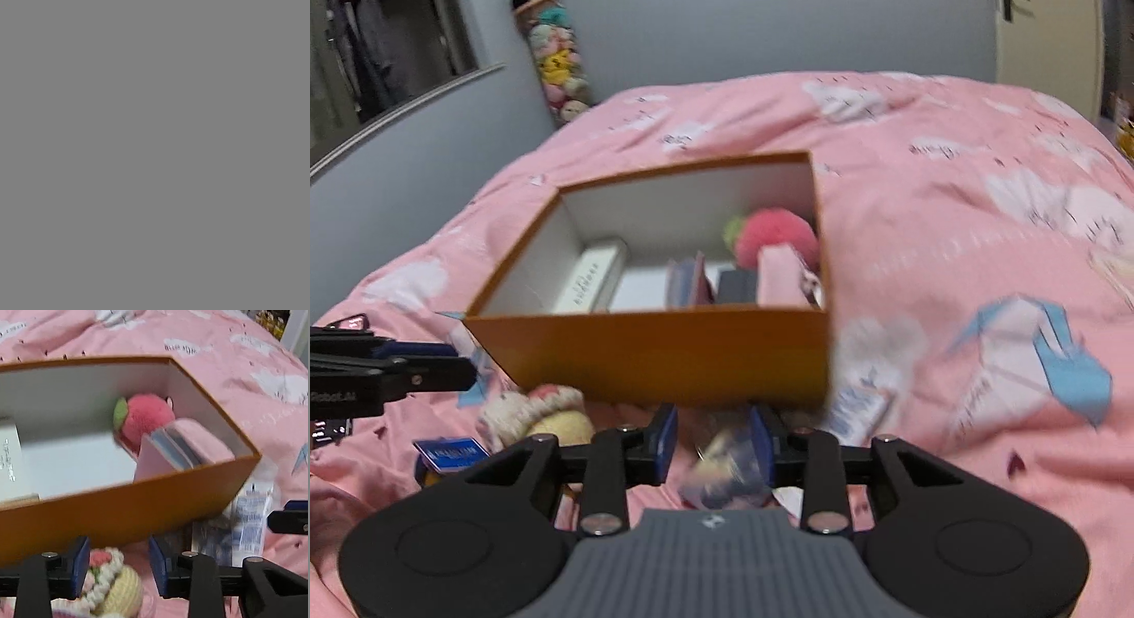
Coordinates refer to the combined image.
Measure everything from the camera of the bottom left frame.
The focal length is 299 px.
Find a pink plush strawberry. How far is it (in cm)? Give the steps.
Pixel: (146, 419)
Endpoints: (116, 439), (160, 396)
Apparent size = √((160 - 116)² + (439 - 396)²) = 62 px
Physical size ≈ 9.3 cm
Distance = focal length × physical size / apparent size = 299 × 9.3 / 62 = 44.9 cm
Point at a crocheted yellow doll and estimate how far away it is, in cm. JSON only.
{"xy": [116, 589], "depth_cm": 23.0}
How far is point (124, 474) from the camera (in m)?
0.411
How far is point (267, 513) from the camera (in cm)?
34.9
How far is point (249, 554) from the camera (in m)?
0.330
